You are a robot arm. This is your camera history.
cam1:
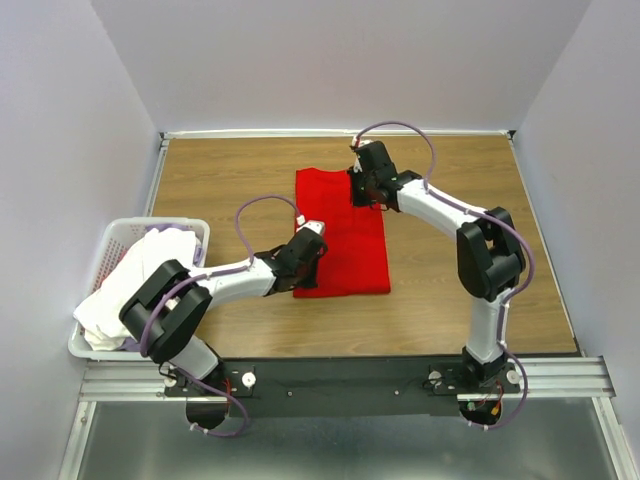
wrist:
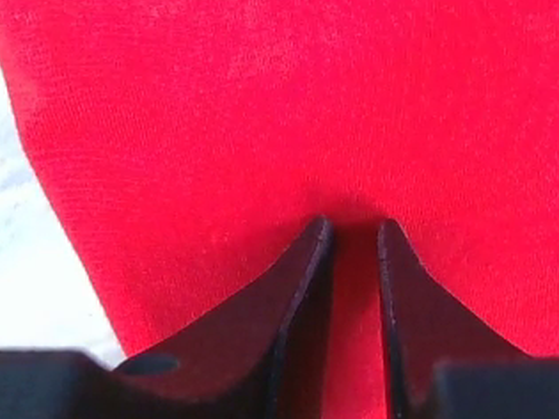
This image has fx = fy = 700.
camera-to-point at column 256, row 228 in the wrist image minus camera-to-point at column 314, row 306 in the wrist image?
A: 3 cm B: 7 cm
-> A
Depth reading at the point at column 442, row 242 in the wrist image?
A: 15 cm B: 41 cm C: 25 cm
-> A
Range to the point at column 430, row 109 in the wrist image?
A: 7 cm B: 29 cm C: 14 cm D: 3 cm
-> C
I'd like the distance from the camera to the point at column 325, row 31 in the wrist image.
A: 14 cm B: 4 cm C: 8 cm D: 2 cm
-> A
